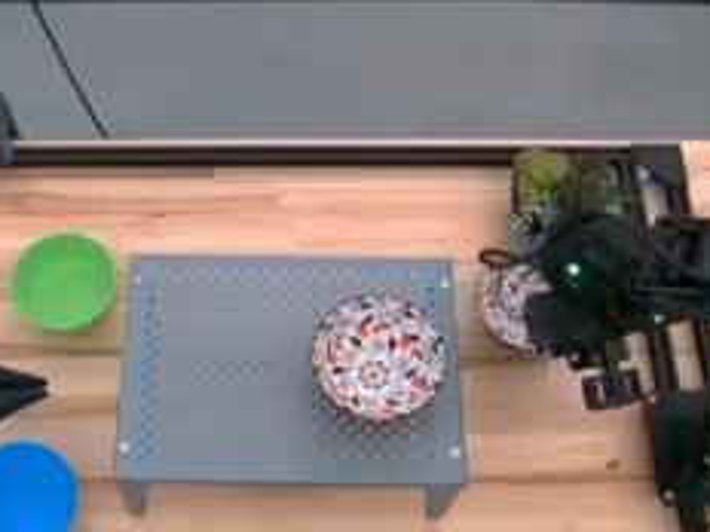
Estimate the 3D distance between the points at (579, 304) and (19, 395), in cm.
50.7
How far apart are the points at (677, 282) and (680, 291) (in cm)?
1.7
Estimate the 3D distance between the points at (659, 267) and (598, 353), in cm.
15.8
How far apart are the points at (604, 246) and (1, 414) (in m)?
0.542
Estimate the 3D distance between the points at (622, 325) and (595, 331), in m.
0.026
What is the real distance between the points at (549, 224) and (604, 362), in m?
0.139
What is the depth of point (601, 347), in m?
0.912
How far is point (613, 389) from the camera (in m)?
0.898
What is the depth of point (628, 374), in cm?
90.5
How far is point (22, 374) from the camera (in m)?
0.878
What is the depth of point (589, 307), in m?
0.873
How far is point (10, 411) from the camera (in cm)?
88.0
